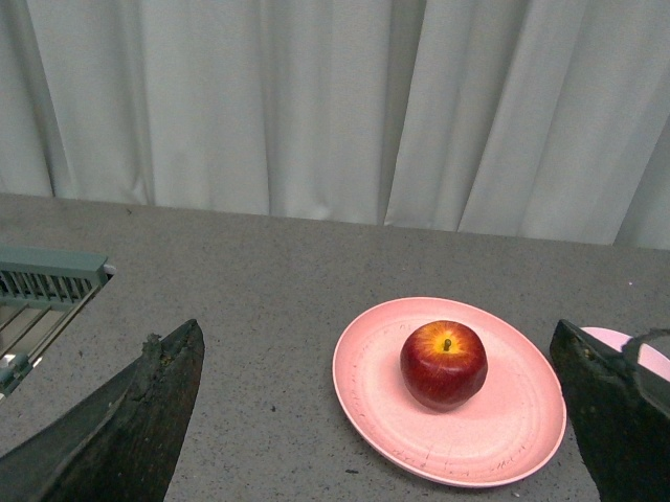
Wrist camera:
Operator: If you push the apple sideways from its left side, as seen from the camera, does it move toward the gripper or away from the gripper?
Robot: Away from the gripper.
Operator: Would a small rightward shift of the gripper, as seen by the wrist camera, take it toward or away from the apple?
Robot: Toward.
Operator: Does hugging the right side of the frame give more or less clearance from the plate @ <506, 433> than hugging the left side?
Robot: Less.
